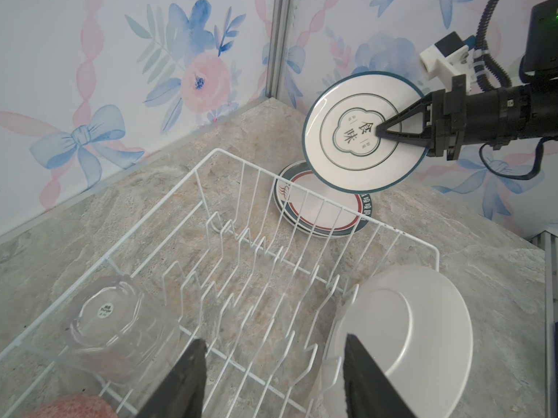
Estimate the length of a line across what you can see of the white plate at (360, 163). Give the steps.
Real size: about 17.0 cm
Opposite edges: (359, 73), (367, 192)
Size in the image = sqrt((367 - 359)^2 + (192 - 73)^2) = 119 px
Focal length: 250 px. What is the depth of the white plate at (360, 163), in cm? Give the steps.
Distance = focal length * real size / size in the image = 250 * 17.0 / 119 = 35.7 cm
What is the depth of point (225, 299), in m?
0.350
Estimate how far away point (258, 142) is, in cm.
57.3
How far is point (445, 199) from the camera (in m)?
0.537
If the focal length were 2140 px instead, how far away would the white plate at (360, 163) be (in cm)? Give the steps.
Distance = focal length * real size / size in the image = 2140 * 17.0 / 119 = 305.7 cm
